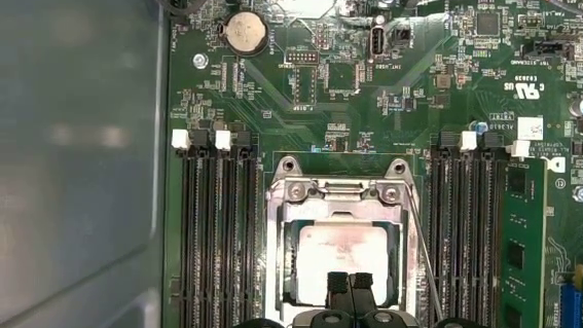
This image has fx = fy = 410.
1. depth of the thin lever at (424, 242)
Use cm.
20.3 centimetres
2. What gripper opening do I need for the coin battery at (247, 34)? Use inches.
0.8 inches
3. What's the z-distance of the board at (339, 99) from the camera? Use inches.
8.1 inches
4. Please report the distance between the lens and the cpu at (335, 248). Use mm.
197 millimetres
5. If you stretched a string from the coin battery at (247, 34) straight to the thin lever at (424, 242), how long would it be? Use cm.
13.6 centimetres
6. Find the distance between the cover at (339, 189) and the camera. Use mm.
200 millimetres
